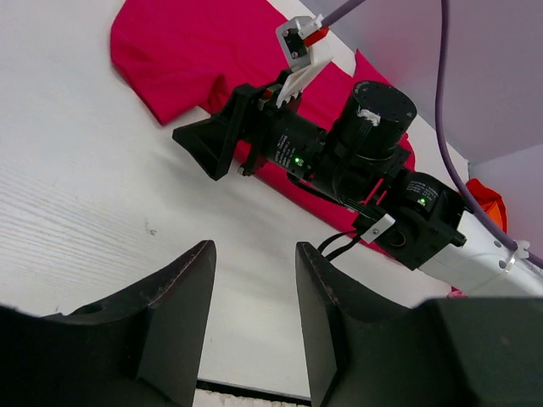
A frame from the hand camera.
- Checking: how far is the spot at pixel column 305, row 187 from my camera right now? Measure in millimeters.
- 361 millimeters.
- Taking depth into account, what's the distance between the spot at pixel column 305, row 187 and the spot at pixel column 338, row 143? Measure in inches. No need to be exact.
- 3 inches.
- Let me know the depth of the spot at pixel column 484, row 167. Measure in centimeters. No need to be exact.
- 102 centimeters.
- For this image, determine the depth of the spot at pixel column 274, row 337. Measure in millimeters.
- 439 millimeters.
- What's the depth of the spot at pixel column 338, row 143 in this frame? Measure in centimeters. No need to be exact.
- 28 centimeters.
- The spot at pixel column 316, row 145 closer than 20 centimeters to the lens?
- No.
